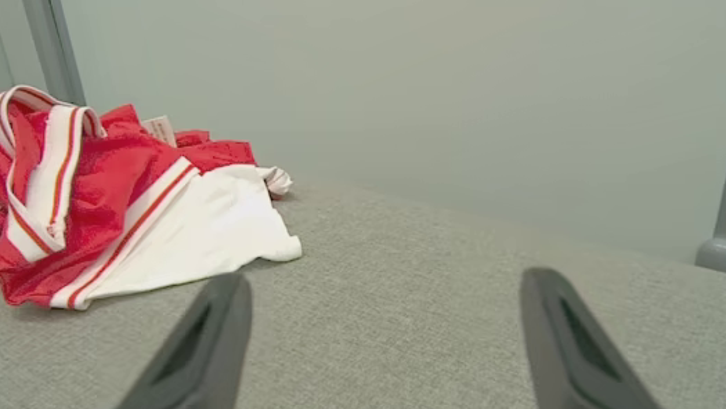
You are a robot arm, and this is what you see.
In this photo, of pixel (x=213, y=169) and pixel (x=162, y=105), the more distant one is pixel (x=162, y=105).
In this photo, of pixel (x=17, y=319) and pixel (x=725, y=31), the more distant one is pixel (x=725, y=31).
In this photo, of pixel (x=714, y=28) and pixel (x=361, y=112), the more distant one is pixel (x=361, y=112).
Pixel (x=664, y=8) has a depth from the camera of 603 mm.
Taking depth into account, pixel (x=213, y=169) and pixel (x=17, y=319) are 163 mm apart.
